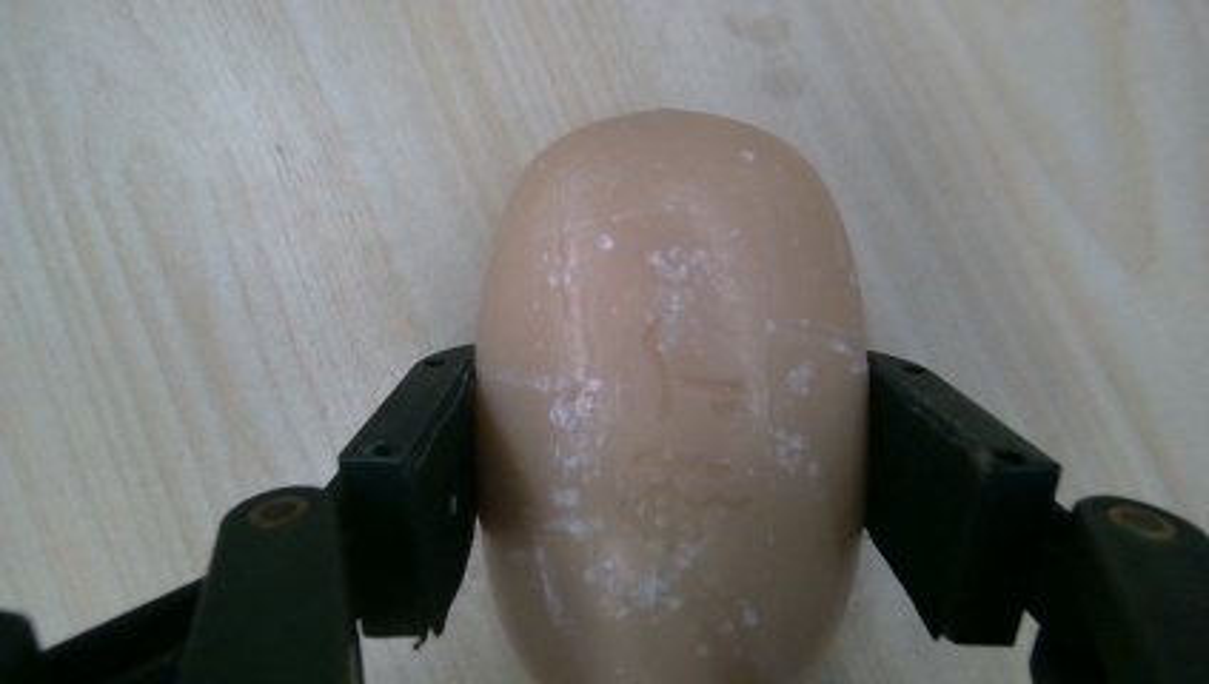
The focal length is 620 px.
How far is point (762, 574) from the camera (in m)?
0.070
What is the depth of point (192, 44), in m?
0.114
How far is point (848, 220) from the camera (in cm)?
11.8
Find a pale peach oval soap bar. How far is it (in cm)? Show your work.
Location: (674, 383)
Endpoints: (480, 397), (865, 397)
Span in the image = 865 − 480 = 385 px
Physical span ≈ 4.7 cm
Distance = focal length × physical span / span in the image = 620 × 4.7 / 385 = 7.6 cm
